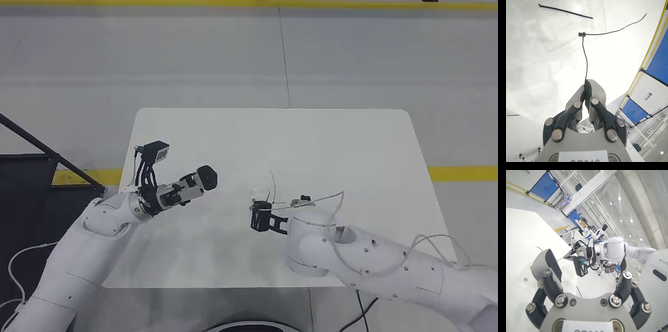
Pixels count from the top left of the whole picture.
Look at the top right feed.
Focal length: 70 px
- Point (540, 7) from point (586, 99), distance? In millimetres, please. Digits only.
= 159
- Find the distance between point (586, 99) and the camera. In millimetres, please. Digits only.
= 103
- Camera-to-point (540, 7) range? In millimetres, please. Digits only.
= 107
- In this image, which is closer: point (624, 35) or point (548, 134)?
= point (548, 134)
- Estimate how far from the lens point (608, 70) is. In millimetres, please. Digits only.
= 308
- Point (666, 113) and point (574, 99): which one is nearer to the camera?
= point (574, 99)
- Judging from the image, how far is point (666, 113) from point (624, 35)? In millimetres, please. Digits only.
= 5357
